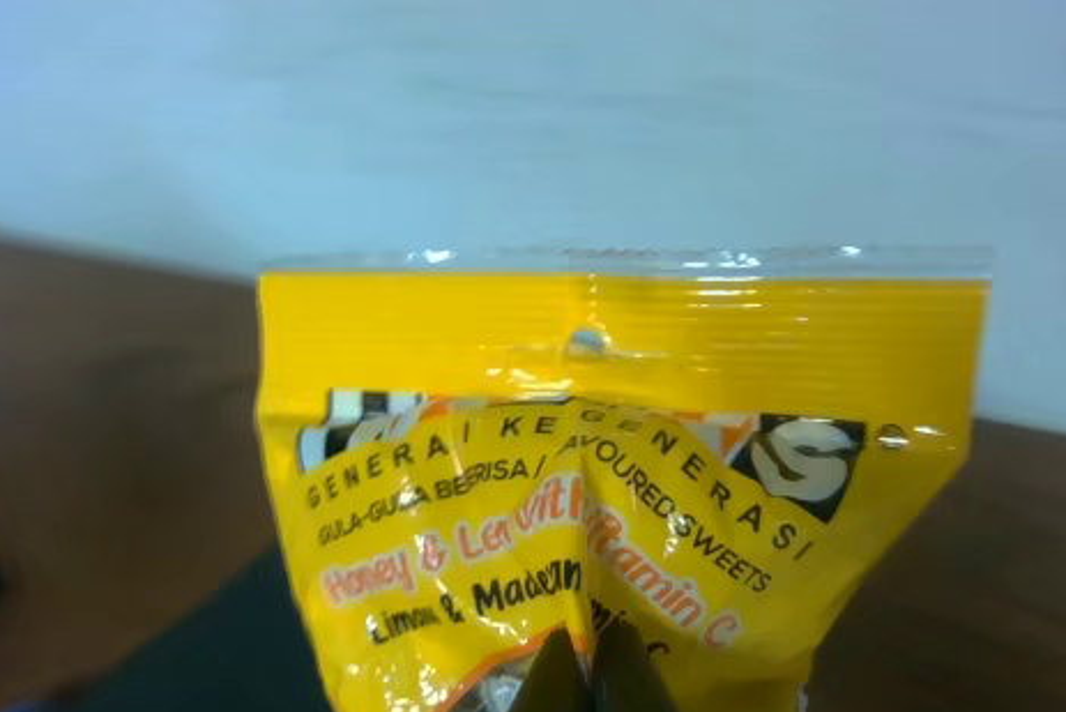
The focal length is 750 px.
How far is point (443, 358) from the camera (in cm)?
11.3
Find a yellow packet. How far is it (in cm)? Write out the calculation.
Pixel: (583, 445)
Endpoints: (284, 538), (894, 538)
Size in the image = 894 − 284 = 610 px
Actual size ≈ 8.8 cm
Depth = focal length × actual size ÷ size in the image = 750 × 8.8 ÷ 610 = 10.8 cm
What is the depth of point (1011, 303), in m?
0.385
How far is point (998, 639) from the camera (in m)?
0.336
